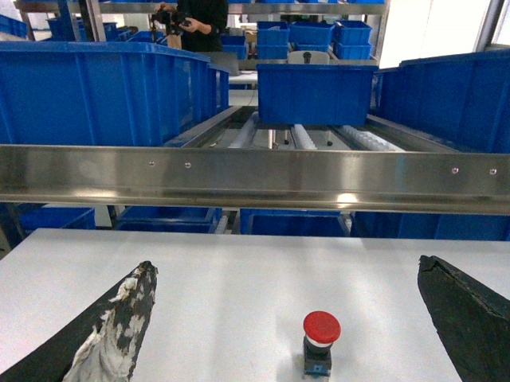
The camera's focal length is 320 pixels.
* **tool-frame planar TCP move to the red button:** right by 0.05 meters and down by 0.21 meters
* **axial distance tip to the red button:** 0.14 meters
